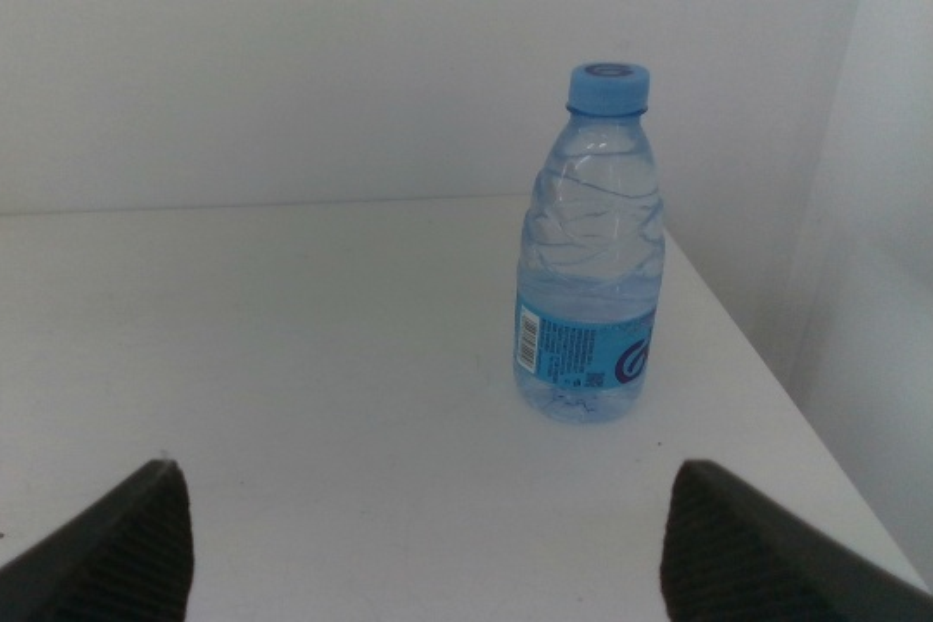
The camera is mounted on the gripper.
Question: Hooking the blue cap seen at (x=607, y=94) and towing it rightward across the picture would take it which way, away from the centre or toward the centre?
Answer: away from the centre

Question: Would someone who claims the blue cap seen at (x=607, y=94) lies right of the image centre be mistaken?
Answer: no

